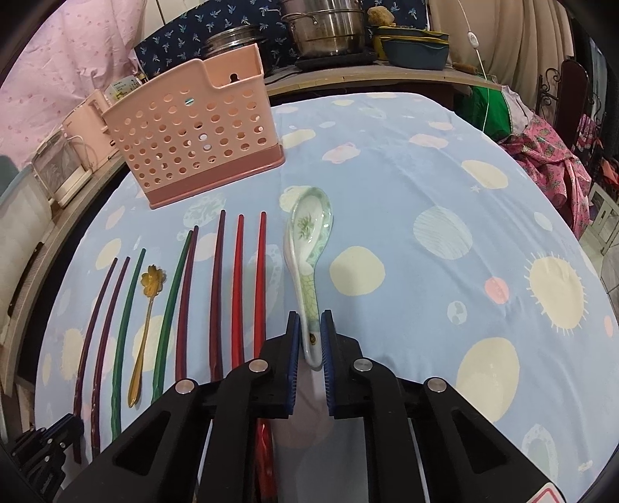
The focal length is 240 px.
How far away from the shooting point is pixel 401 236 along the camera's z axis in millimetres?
157

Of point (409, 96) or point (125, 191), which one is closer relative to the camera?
point (125, 191)

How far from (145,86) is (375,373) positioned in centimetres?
28.3

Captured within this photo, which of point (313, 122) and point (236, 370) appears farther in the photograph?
point (313, 122)

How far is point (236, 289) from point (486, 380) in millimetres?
162

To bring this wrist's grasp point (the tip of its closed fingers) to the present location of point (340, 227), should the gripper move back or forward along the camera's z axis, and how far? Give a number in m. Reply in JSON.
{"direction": "forward", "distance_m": 0.043}

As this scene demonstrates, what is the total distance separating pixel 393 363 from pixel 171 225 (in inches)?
9.37

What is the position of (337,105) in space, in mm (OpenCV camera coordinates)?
(46, -275, 362)

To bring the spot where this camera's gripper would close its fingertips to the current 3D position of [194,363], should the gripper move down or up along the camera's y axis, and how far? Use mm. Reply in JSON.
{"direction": "down", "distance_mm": 29}

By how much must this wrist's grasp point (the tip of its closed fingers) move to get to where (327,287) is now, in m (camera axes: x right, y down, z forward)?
(0.009, -0.020, 0.016)

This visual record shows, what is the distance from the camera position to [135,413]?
0.352ft

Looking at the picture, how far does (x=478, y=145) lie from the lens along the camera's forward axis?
222 millimetres

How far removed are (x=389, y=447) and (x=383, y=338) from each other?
0.080 metres

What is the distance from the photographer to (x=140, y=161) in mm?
206

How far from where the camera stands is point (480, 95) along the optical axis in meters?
0.518

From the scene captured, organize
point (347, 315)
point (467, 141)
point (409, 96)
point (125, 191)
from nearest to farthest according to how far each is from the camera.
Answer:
point (347, 315)
point (467, 141)
point (125, 191)
point (409, 96)

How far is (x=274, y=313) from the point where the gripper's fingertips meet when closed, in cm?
2.6

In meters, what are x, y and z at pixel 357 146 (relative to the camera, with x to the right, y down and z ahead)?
(0.052, -0.128, 0.245)

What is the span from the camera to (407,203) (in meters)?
0.176

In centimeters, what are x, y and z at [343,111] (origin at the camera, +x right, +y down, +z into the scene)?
(5.3, -24.2, 33.5)

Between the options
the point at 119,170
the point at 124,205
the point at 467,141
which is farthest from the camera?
the point at 119,170

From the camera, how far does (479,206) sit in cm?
16.0

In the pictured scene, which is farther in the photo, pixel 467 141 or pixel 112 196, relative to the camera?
pixel 112 196

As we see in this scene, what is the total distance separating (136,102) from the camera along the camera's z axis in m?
0.153

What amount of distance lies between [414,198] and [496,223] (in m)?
0.073

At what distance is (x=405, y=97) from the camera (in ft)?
1.209

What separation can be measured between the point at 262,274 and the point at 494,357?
0.509ft
